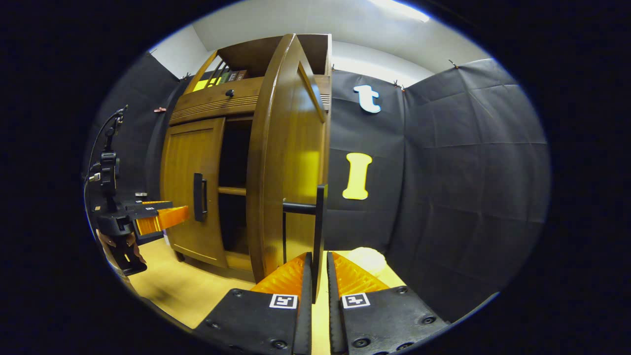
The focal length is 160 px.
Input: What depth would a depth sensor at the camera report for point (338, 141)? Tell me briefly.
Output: The distance between the lens and point (338, 141) is 93.6 centimeters.
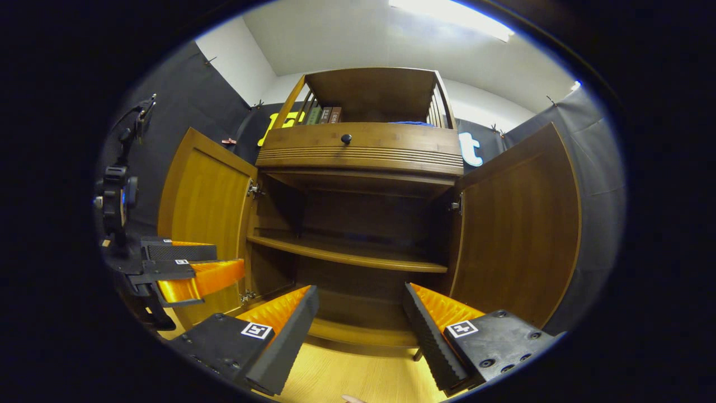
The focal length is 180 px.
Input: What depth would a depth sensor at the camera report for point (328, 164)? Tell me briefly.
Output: The distance between the lens and point (328, 164) is 41.2 centimeters.
